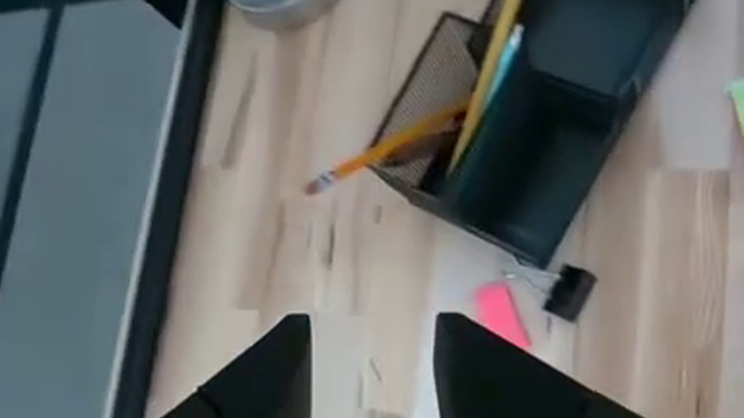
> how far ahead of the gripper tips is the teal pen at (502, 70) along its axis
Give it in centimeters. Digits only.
25.7
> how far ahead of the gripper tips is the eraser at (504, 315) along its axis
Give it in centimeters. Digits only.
27.0
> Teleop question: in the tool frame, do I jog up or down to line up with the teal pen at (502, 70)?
up
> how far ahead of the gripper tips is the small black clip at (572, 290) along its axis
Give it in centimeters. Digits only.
25.8
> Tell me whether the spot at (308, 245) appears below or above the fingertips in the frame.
above
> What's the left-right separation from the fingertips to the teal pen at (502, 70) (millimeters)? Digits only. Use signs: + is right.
89
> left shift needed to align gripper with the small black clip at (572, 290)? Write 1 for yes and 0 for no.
0
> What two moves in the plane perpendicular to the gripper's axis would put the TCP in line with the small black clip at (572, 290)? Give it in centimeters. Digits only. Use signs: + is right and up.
[14.5, -10.9]
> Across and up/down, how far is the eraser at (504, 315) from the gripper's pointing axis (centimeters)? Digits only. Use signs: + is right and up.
[10.9, -13.2]
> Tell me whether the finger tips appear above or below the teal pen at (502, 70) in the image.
below
